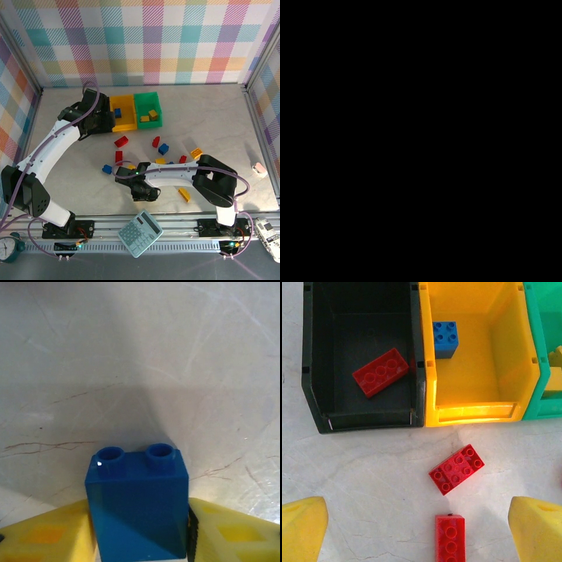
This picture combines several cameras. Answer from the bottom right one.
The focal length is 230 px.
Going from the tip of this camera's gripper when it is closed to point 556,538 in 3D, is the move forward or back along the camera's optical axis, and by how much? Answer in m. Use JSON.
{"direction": "back", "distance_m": 0.028}

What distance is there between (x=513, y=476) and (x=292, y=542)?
28.6 centimetres

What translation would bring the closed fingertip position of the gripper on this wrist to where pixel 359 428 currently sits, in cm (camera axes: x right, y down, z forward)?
(-7.0, -2.8, 16.8)

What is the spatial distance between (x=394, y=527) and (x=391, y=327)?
262 mm

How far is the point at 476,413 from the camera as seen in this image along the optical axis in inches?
10.65

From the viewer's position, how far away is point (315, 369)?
23.0 centimetres

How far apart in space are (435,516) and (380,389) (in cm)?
17.0

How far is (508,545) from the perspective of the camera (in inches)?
11.28

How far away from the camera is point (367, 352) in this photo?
30.7 cm

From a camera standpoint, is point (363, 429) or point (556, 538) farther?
point (363, 429)

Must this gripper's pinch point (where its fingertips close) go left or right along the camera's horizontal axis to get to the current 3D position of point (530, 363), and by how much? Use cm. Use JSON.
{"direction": "right", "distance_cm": 11.7}

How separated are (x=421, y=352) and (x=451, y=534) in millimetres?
205

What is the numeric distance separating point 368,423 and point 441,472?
4.11 inches

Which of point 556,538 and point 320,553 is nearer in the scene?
point 556,538

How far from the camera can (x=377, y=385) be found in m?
0.28

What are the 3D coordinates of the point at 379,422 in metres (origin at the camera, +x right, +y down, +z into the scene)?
(-0.048, 0.000, 0.261)

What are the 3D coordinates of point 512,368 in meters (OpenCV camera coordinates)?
(0.110, -0.065, 0.280)

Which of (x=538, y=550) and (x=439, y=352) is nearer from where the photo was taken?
(x=538, y=550)

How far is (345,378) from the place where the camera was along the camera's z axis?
0.976ft

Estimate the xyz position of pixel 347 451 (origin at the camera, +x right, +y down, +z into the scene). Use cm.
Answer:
(-9.3, 3.8, 28.4)

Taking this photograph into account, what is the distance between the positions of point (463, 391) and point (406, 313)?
0.13 meters

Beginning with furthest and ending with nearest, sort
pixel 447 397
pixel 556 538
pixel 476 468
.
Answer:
1. pixel 447 397
2. pixel 476 468
3. pixel 556 538

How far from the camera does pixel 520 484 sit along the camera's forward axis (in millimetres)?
302

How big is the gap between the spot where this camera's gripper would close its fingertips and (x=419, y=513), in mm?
204

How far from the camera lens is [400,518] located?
0.28 m

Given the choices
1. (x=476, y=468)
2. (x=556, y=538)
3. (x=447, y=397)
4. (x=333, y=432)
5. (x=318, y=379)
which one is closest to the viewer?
(x=556, y=538)

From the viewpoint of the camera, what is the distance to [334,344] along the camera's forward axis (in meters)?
0.30
